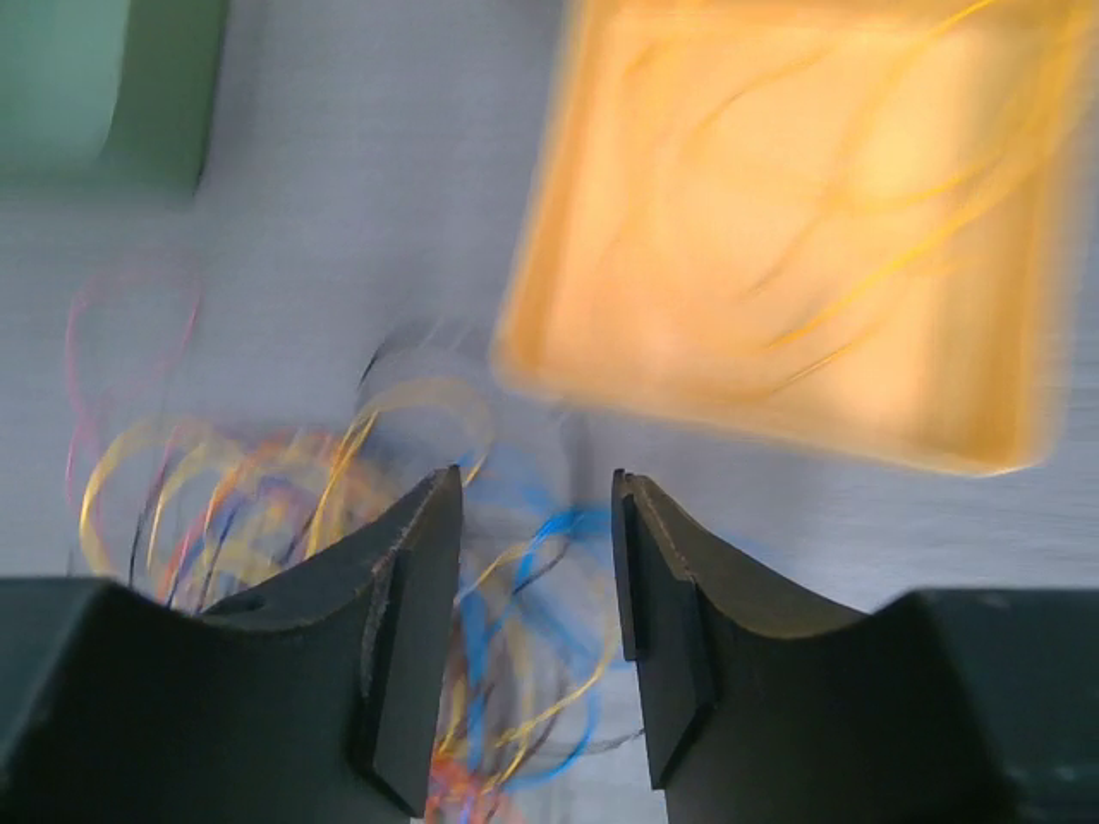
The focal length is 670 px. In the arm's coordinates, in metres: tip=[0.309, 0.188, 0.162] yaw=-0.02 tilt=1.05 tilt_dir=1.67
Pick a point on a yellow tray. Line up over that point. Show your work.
Yellow tray: at (799, 232)
Where the gripper would land: (615, 508)
Gap right in the image ≈ 0.082 m
Gap up in the image ≈ 0.119 m
Image right, in the arm's axes = (cos(yaw), sin(yaw)) = (cos(-0.02), sin(-0.02)) = (1.000, -0.020)
Image up, in the arm's axes = (-sin(yaw), cos(yaw)) = (0.020, 1.000)
Move = gap right × image right + gap up × image up = 0.082 × (1.000, -0.020) + 0.119 × (0.020, 1.000) = (0.084, 0.117) m
Goal = tip + move = (0.309, 0.188) + (0.084, 0.117) = (0.393, 0.305) m
Length of the move = √(0.084² + 0.117²) = 0.144 m
Lined up already (within 0.02 m)? 0.144 ≥ 0.02, so no
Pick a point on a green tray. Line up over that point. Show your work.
Green tray: at (86, 102)
Where the gripper would land: (615, 508)
Gap right in the image ≈ -0.290 m
Gap up in the image ≈ 0.221 m
Image right, in the arm's axes = (cos(yaw), sin(yaw)) = (cos(-0.02), sin(-0.02)) = (1.000, -0.020)
Image up, in the arm's axes = (-sin(yaw), cos(yaw)) = (0.020, 1.000)
Move = gap right × image right + gap up × image up = -0.290 × (1.000, -0.020) + 0.221 × (0.020, 1.000) = (-0.286, 0.227) m
Goal = tip + move = (0.309, 0.188) + (-0.286, 0.227) = (0.023, 0.415) m
Length of the move = √((-0.286)² + 0.227²) = 0.365 m
Lined up already (within 0.02 m)? 0.365 ≥ 0.02, so no
